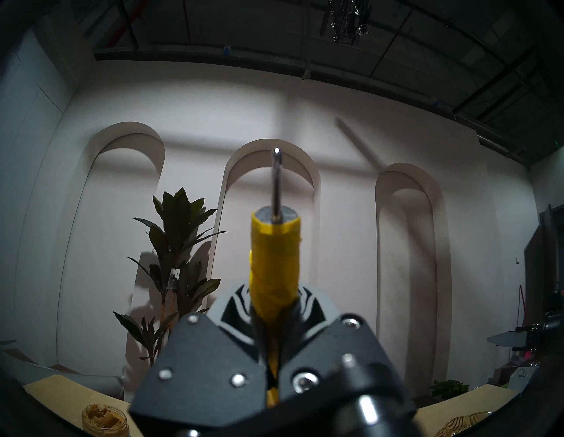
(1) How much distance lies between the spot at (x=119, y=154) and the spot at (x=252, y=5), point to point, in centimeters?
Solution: Straight line: 302.6 centimeters.
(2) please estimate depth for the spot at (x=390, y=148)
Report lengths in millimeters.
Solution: About 1981 millimeters from the camera.
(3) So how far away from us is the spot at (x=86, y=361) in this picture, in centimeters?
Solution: Roughly 131.9 centimeters from the viewpoint.
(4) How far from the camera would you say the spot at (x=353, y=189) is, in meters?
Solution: I'd say 1.803 meters.
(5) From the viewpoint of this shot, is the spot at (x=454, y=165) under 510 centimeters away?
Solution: yes
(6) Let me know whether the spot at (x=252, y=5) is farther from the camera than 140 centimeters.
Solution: yes
